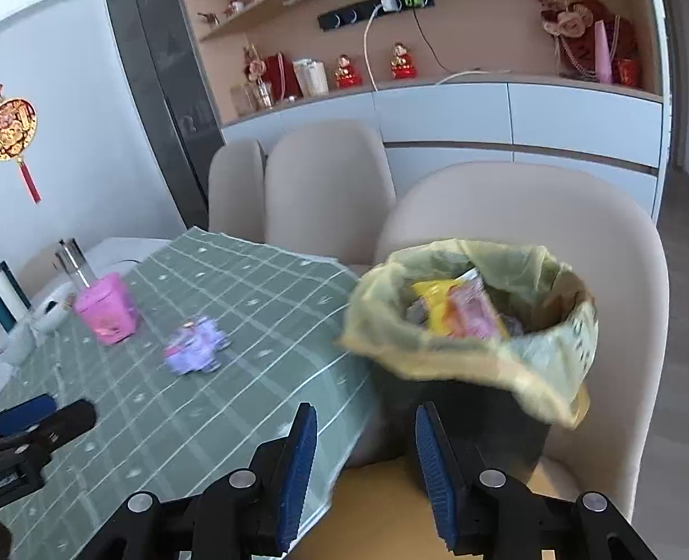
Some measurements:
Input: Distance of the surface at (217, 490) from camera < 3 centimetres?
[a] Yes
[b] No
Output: [b] No
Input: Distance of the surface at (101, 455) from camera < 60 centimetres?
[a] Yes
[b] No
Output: [a] Yes
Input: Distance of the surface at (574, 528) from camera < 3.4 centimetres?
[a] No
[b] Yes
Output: [a] No
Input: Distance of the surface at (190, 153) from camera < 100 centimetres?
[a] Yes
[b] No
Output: [b] No
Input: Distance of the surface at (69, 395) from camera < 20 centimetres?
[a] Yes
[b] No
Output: [b] No
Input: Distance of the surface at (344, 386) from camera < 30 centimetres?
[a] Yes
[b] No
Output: [b] No
